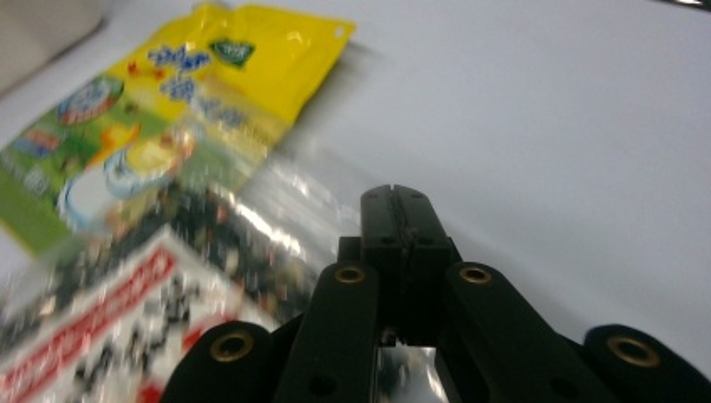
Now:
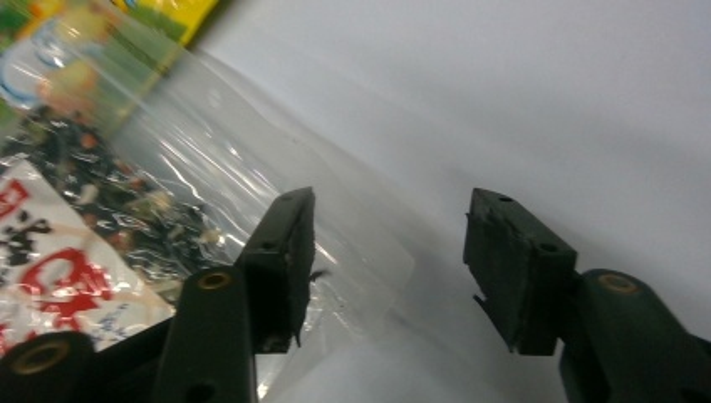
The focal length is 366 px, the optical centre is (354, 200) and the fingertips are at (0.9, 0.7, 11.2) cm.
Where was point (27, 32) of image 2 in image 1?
[101, 158]
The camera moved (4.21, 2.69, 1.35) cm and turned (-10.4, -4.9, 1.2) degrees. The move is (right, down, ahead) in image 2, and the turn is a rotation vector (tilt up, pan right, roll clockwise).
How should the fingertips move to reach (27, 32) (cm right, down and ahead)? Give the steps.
Match in image 1: (101, 158)
Lens distortion: small
Without the rotation = (101, 158) rotated by (10.4, 4.9, -1.2) degrees = (135, 98)
Shift in x = 135 - 27 = 108 px
Pixels from centre = 135 - 354 = -219 px
Depth = (focal length · move right - pixels from centre · move ahead) / shift = (366 · 4.21 - (-219) · 1.35) / 108 = (1540.86 - (-295.65)) / 108 = 1836.51 / 108 = 17.0 cm
Right of the camera = (x - centre x) · depth / focal length = (27 - 354) · 17.0 / 366 = -15.2 cm
Down from the camera = (y - centre y) · depth / focal length = (32 - 200) · 17.0 / 366 = -7.8 cm
Offset = (right, down, depth) - fingertips = (-15.2, -7.8, 17.0) - (0.9, 0.7, 11.2) = (-16.1, -8.5, 5.8) cm
Between the fingers? no
